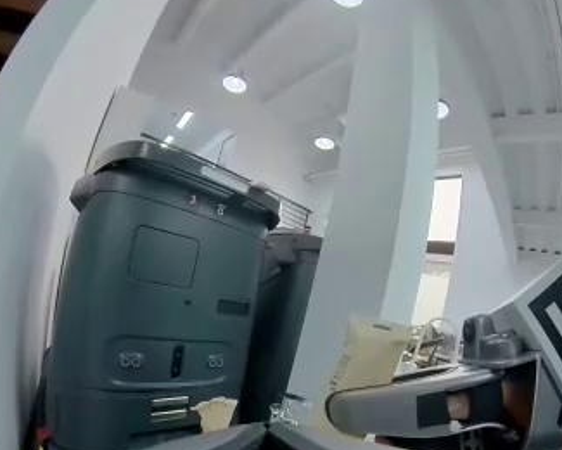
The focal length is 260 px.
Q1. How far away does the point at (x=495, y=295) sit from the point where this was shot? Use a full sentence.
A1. Seen from the camera, the point at (x=495, y=295) lies at a depth of 12.9 feet.

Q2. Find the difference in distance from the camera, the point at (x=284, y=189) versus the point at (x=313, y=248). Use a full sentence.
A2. The additional distance from the camera to the point at (x=284, y=189), beyond the point at (x=313, y=248), is 17.9 feet.

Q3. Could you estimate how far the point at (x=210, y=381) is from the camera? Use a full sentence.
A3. Along the camera's viewing axis, the point at (x=210, y=381) is 2.0 feet out.

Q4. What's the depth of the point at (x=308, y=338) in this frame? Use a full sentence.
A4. The camera sees the point at (x=308, y=338) at a depth of 2.3 feet.

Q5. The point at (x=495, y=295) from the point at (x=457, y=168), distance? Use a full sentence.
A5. A straight line from the point at (x=495, y=295) to the point at (x=457, y=168) would be 8.6 feet long.

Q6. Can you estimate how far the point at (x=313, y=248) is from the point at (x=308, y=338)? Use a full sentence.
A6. The real-world distance between the point at (x=308, y=338) and the point at (x=313, y=248) is approximately 1.3 feet.

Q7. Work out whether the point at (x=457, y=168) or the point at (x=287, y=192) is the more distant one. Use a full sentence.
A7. In terms of distance to the camera, between the point at (x=457, y=168) and the point at (x=287, y=192) the larger belongs to the point at (x=287, y=192).

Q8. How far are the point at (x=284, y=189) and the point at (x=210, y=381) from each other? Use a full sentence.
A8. The distance separating the point at (x=284, y=189) and the point at (x=210, y=381) is roughly 19.7 feet.

